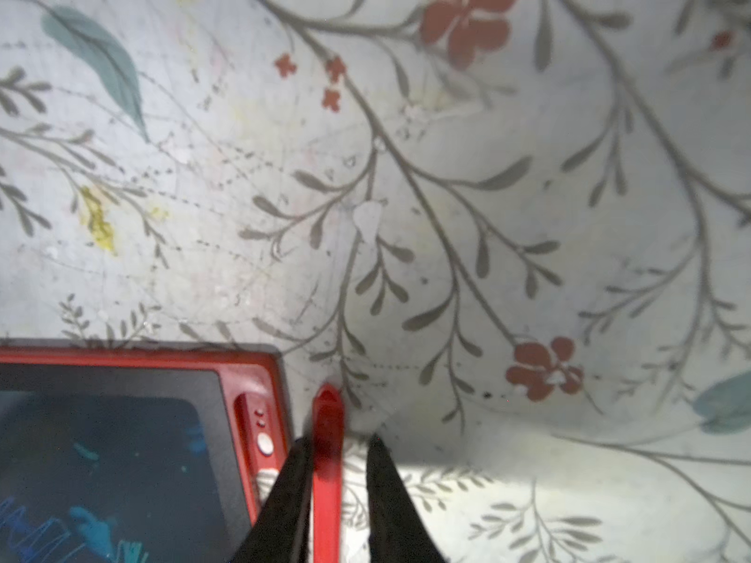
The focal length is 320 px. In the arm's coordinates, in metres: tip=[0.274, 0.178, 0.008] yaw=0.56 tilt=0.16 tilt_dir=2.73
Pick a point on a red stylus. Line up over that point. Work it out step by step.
Red stylus: pixel (328, 429)
Spot straight below the gripper: (343, 456)
Error right in the image ≈ -0.005 m
Error up in the image ≈ 0.011 m
Image right, in the arm's axes = (cos(yaw), sin(yaw)) = (cos(0.56), sin(0.56)) = (0.847, 0.531)
Image up, in the arm's axes = (-sin(yaw), cos(yaw)) = (-0.531, 0.847)
Move = error right * image right + error up * image up = -0.005 * (0.847, 0.531) + 0.011 * (-0.531, 0.847) = (-0.010, 0.007) m
Goal = tip + move = (0.274, 0.178) + (-0.010, 0.007) = (0.264, 0.185) m
Length of the move = sqrt((-0.010)^2 + 0.007^2) = 0.012 m
Already lined up (within 0.02 m)? 0.012 < 0.02, so yes
